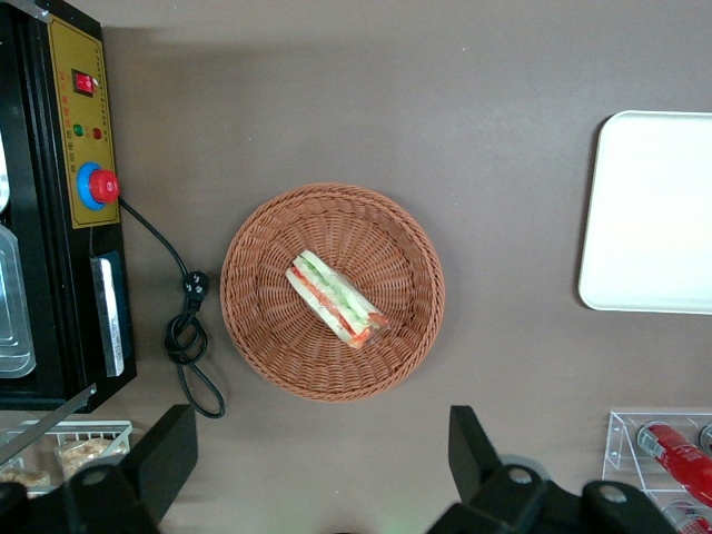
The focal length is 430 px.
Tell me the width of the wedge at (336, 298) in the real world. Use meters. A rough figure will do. Probably around 0.05 m.
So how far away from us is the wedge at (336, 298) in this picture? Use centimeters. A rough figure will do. About 51 cm from the camera.
